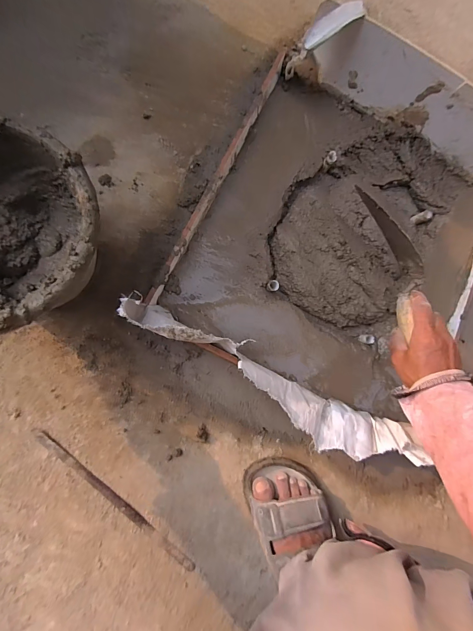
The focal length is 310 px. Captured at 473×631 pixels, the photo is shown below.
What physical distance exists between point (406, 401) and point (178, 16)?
0.708 m

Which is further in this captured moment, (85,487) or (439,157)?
(439,157)

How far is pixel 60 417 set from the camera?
0.460 meters

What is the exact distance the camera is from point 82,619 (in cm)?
43.8

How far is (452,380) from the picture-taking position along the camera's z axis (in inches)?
14.45

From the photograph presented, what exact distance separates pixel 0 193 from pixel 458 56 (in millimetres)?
817

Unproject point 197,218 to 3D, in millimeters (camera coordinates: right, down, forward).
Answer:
(-61, -154, 496)

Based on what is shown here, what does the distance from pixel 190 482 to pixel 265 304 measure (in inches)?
11.86

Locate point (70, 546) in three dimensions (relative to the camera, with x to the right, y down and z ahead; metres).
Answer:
(-0.236, 0.328, 0.446)

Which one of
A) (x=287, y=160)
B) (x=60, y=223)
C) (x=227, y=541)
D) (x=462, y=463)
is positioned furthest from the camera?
(x=287, y=160)

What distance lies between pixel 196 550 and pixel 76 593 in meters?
0.172

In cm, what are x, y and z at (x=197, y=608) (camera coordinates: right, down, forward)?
(-5.7, 43.0, 45.9)

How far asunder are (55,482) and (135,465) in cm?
11.3

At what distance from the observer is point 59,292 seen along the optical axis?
0.324 m

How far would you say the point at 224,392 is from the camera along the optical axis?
1.615ft

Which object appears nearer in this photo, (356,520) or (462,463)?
(462,463)

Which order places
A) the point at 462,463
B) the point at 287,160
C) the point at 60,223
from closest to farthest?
the point at 462,463 → the point at 60,223 → the point at 287,160

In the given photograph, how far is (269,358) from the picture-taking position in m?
0.525

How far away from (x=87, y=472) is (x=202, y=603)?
25.8 cm

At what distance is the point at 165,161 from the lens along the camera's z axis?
50.9 cm

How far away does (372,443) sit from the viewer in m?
0.477

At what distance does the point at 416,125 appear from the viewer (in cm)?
55.3

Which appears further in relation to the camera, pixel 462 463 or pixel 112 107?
pixel 112 107
